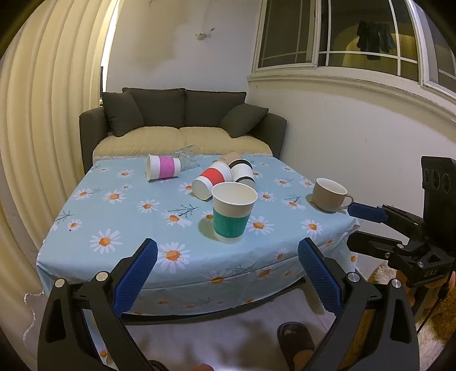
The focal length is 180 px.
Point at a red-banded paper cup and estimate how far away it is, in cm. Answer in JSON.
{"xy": [217, 173], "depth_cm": 42.0}
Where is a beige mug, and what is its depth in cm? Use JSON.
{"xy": [328, 195], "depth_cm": 40.9}
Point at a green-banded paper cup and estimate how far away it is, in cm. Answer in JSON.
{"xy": [230, 224], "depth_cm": 27.8}
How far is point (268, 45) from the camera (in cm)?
112.8
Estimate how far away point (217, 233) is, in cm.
30.2
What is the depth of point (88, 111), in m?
0.670
